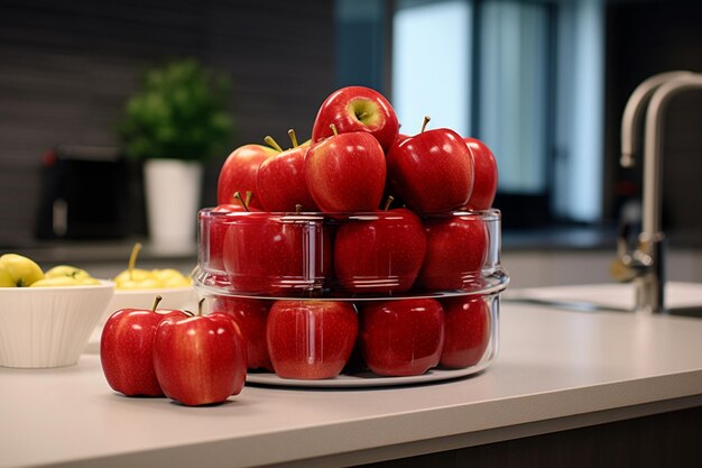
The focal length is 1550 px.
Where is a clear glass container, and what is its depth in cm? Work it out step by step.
Location: (357, 292)
Endpoints: (193, 278), (498, 303)
Span in pixels = sqrt((498 - 193)**2 + (303 - 278)**2) = 306 px
Physical span ~ 24.7 cm
Depth = focal length * physical span / span in pixels = 1550 * 24.7 / 306 = 125.1 cm
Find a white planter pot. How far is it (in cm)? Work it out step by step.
Location: (173, 201)
Endpoints: (172, 159), (174, 248)
Span in pixels = sqrt((174 - 172)**2 + (248 - 159)**2) = 89 px
Physical span ~ 16.3 cm
Depth = focal length * physical span / span in pixels = 1550 * 16.3 / 89 = 283.9 cm
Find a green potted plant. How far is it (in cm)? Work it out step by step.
Location: (175, 141)
Endpoints: (164, 245), (184, 58)
Span in pixels = sqrt((184 - 164)**2 + (245 - 58)**2) = 188 px
Physical span ~ 34.6 cm
Depth = focal length * physical span / span in pixels = 1550 * 34.6 / 188 = 285.3 cm
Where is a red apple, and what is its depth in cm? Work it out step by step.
Location: (276, 253)
Endpoints: (222, 251), (331, 255)
Span in pixels = sqrt((331 - 222)**2 + (255 - 251)**2) = 109 px
Physical span ~ 8.7 cm
Depth = focal length * physical span / span in pixels = 1550 * 8.7 / 109 = 123.7 cm
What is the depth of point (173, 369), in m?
1.176
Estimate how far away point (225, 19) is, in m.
3.038
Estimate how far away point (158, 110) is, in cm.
283.8
